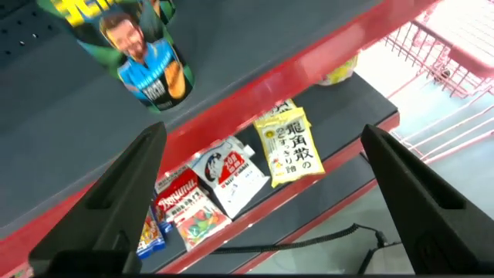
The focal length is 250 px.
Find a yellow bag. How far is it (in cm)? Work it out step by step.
Location: (290, 150)
Opposite edges: (265, 153), (312, 139)
Size in pixels = √((312 − 265)² + (153 − 139)²) = 49 px
True size ≈ 12.4 cm
Distance = focal length × true size ÷ size in pixels = 250 × 12.4 ÷ 49 = 63.3 cm
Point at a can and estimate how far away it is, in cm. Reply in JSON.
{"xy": [117, 28], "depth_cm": 18.8}
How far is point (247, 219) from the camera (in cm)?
62.9
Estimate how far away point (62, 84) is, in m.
0.341
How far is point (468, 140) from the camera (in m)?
1.030
